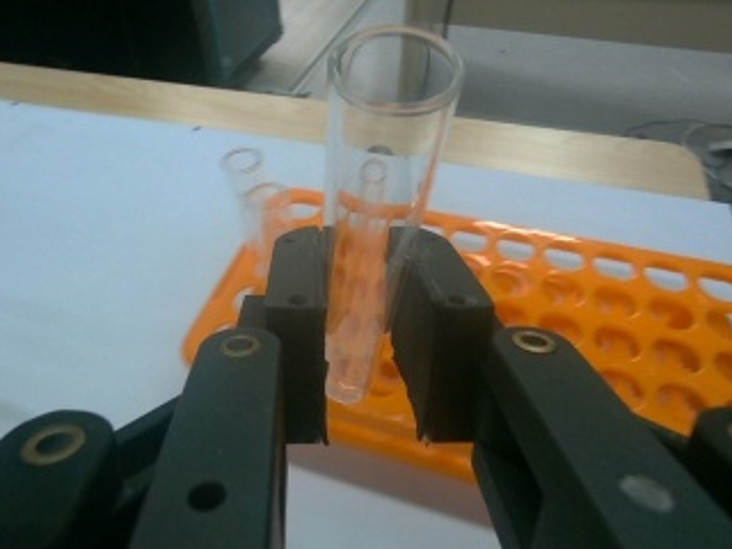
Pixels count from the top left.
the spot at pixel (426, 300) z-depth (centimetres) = 8.4
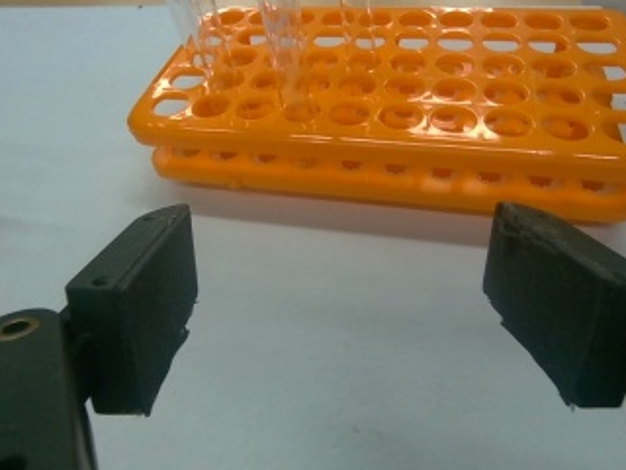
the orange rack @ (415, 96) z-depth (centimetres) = 19.7
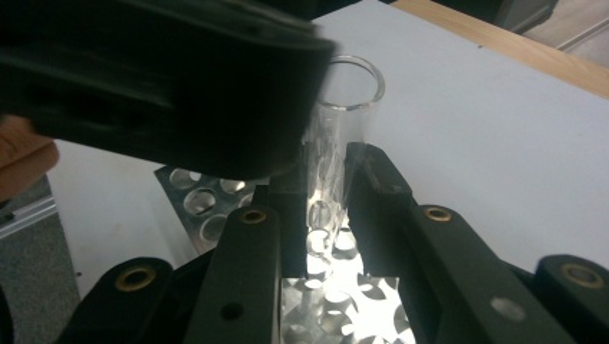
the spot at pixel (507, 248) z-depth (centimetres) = 22.5
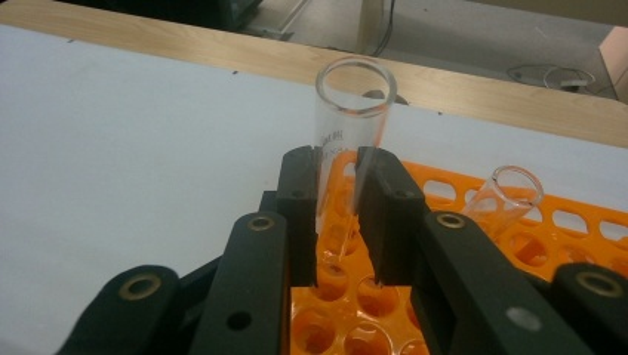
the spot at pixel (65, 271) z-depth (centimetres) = 19.5
